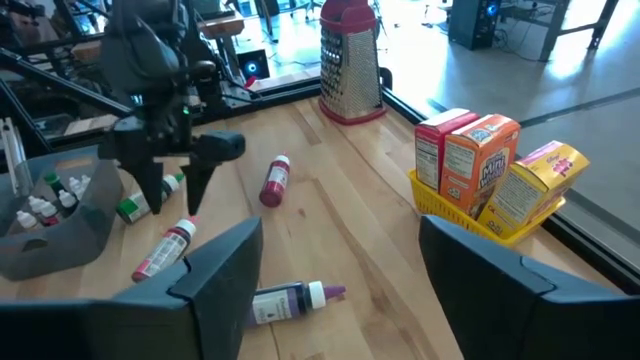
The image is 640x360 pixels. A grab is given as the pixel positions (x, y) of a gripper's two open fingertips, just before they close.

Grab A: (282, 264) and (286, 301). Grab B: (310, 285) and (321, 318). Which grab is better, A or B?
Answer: B

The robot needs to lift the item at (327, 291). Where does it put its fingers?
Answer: [[296, 279], [308, 333]]

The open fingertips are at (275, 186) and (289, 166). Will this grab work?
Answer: No

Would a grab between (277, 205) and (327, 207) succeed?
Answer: No

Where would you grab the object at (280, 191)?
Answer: [[258, 184], [300, 182]]

